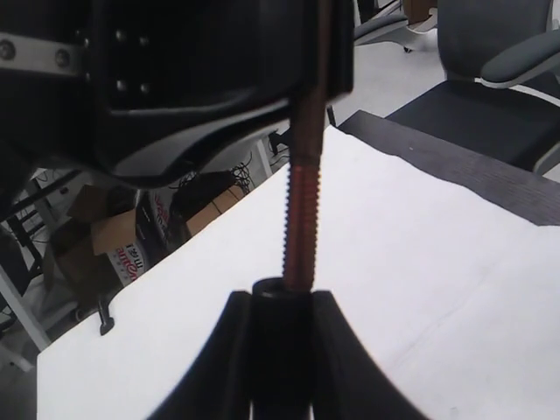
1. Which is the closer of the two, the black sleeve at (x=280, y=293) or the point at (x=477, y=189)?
The black sleeve at (x=280, y=293)
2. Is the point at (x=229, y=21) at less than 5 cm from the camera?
No
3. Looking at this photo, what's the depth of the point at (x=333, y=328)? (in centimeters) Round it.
~10 cm
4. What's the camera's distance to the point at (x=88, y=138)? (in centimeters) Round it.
~12 cm
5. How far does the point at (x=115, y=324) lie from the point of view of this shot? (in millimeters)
~508 mm
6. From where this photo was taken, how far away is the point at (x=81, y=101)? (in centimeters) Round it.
~12 cm
